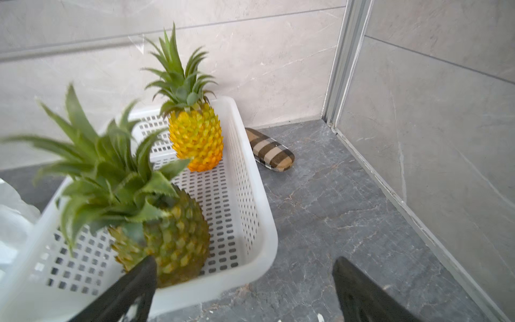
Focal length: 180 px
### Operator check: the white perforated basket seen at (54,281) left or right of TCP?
left

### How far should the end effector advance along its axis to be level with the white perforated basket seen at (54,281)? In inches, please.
2.3 inches

